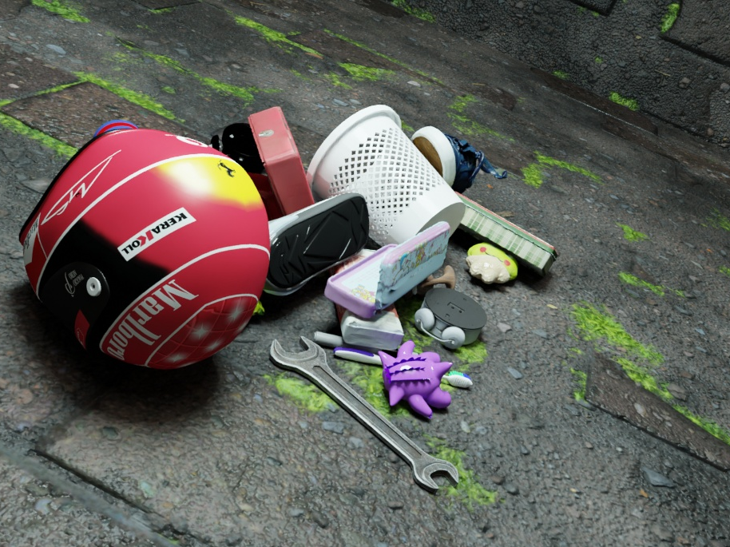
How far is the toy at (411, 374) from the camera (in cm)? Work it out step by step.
Edges: (414, 343), (414, 410)
Real size ≈ 8.2 cm
Size in pixels = 410 − 343 = 67 px
Focal length ≈ 730 px
Depth = focal length × real size ÷ size in pixels = 730 × 8.2 ÷ 67 = 89.3 cm
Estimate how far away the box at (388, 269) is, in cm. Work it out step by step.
Edges: (332, 302), (450, 225)
Real size ≈ 18.5 cm
Size in pixels = √((450 − 332)² + (302 − 225)²) = 141 px
Depth = focal length × real size ÷ size in pixels = 730 × 18.5 ÷ 141 = 95.8 cm
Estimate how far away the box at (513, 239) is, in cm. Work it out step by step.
Edges: (458, 196), (557, 252)
Real size ≈ 19.6 cm
Size in pixels = √((557 − 458)² + (252 − 196)²) = 114 px
Depth = focal length × real size ÷ size in pixels = 730 × 19.6 ÷ 114 = 125.5 cm
